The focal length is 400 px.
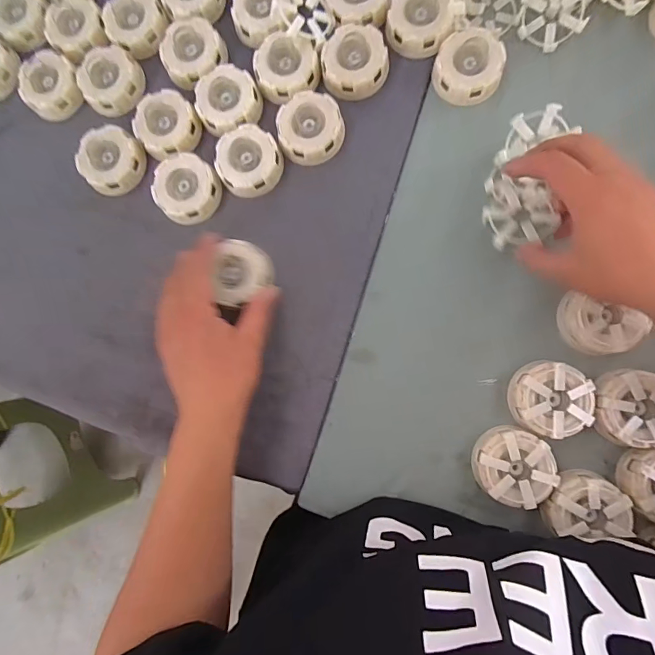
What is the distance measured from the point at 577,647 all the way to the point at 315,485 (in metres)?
0.215

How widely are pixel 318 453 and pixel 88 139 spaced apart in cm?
36.7

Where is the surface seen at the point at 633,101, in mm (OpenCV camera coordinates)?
(283, -209, 372)

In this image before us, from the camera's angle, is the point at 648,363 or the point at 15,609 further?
the point at 15,609

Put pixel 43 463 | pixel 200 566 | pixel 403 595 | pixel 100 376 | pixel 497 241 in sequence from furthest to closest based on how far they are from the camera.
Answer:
pixel 43 463 > pixel 100 376 > pixel 497 241 > pixel 200 566 > pixel 403 595

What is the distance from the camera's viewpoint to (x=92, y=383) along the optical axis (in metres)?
0.392

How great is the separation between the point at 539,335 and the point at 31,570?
1.346m

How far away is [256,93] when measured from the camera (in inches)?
15.19

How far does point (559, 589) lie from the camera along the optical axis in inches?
8.66

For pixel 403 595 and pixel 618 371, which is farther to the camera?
pixel 618 371

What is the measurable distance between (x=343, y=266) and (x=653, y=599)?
1.002 ft

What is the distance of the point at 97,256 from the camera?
401 millimetres

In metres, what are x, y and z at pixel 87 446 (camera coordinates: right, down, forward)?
(-0.596, 0.295, 1.000)

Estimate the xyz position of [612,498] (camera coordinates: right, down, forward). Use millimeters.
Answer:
(226, 136, 318)

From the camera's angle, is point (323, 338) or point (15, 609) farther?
point (15, 609)

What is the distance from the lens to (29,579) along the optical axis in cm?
107.3

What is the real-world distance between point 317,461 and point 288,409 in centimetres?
5.4

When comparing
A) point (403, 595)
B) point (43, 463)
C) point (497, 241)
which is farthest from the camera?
point (43, 463)

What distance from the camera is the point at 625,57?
0.366 metres

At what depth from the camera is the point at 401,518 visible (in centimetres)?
33.8

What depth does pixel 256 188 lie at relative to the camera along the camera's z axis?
37.7cm

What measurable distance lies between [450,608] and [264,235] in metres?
0.316

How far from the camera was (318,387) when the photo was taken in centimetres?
37.4
